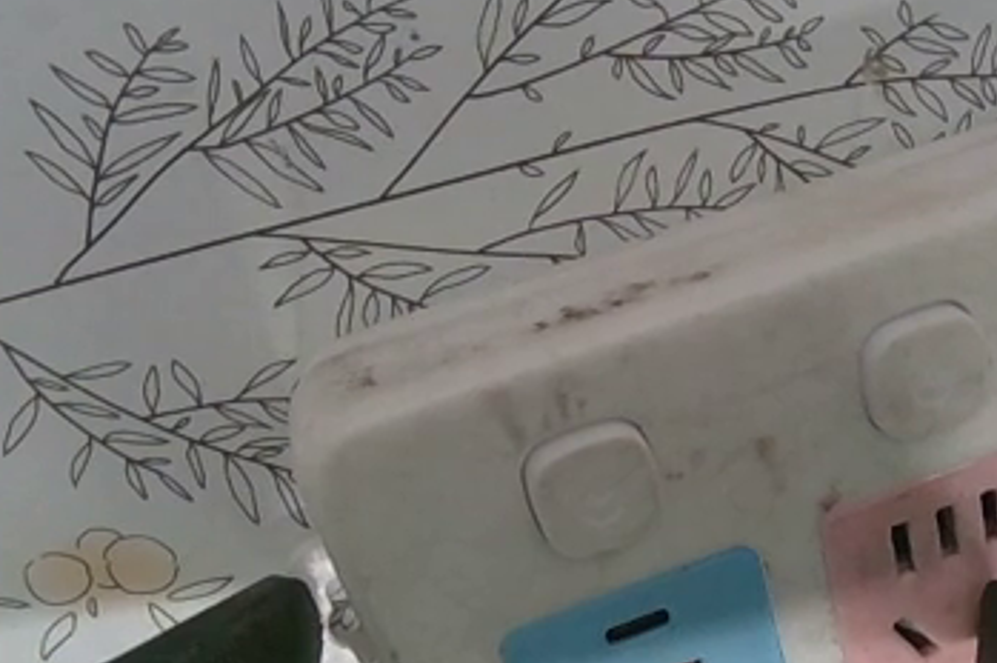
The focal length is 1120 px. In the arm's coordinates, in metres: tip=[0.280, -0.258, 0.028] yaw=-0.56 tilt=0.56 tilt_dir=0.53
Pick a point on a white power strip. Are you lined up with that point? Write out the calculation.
White power strip: pixel (758, 344)
Where the gripper would land: (641, 600)
Gap right in the image ~ 0.011 m
Gap up in the image ~ 0.037 m
Image right, in the arm's axes = (cos(yaw), sin(yaw)) = (cos(-0.56), sin(-0.56)) = (0.847, -0.531)
Image up, in the arm's axes = (-sin(yaw), cos(yaw)) = (0.531, 0.847)
Move = gap right * image right + gap up * image up = 0.011 * (0.847, -0.531) + 0.037 * (0.531, 0.847) = (0.029, 0.025) m
Goal = tip + move = (0.280, -0.258) + (0.029, 0.025) = (0.309, -0.233) m
Length of the move = sqrt(0.029**2 + 0.025**2) = 0.038 m
Lined up (within 0.02 m)? 0.038 >= 0.02, so no
